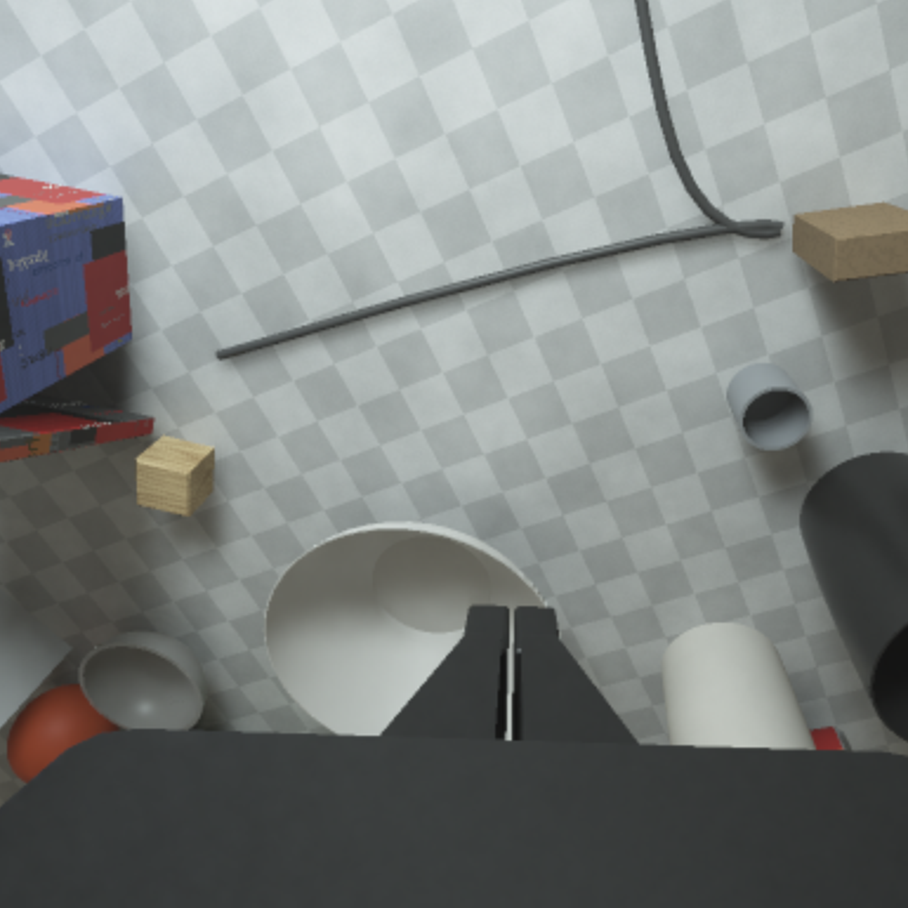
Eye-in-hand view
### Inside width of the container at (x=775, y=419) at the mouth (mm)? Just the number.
31

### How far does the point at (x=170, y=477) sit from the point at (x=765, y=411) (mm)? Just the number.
330

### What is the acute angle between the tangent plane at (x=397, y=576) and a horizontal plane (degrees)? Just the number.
0

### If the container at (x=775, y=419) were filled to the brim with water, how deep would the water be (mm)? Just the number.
30

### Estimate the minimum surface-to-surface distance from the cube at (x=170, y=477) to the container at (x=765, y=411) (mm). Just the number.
297

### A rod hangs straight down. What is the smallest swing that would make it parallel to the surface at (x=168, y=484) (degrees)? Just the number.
90

